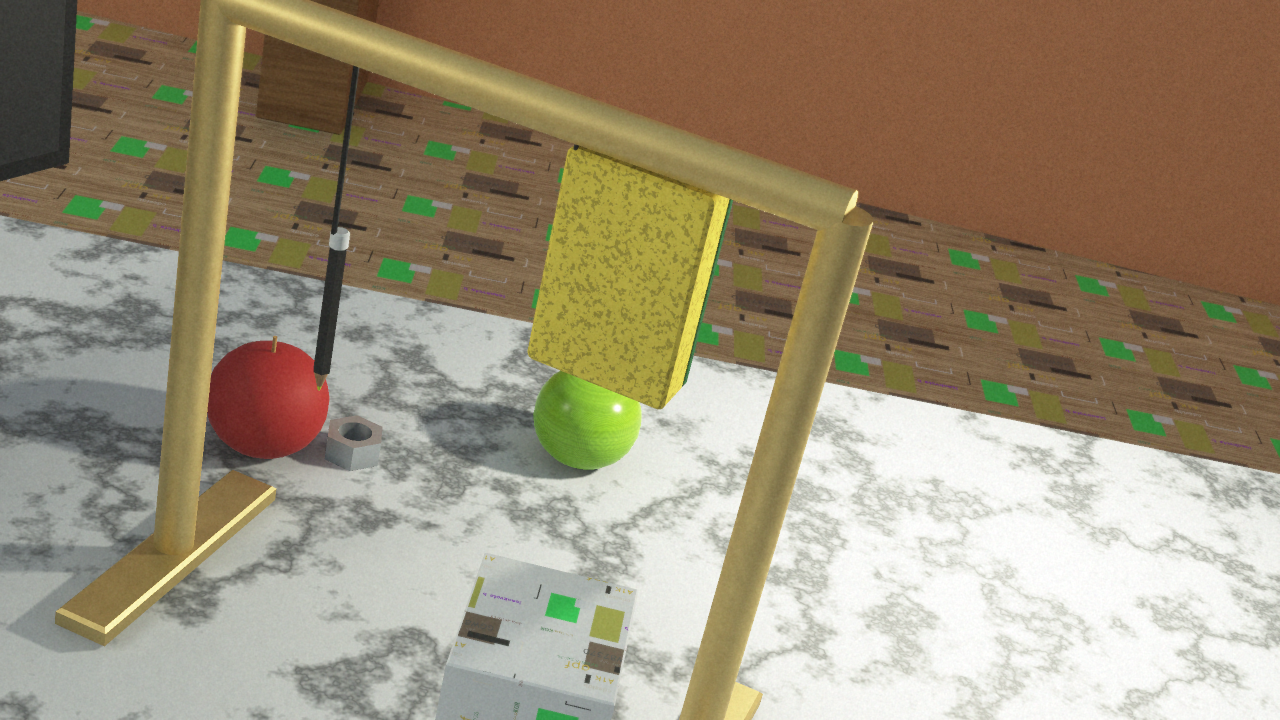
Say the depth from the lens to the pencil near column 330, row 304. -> 0.860m
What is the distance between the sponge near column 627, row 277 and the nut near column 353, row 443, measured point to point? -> 0.338m
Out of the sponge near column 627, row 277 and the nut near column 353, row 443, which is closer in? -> the sponge
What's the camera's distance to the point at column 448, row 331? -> 1.247m
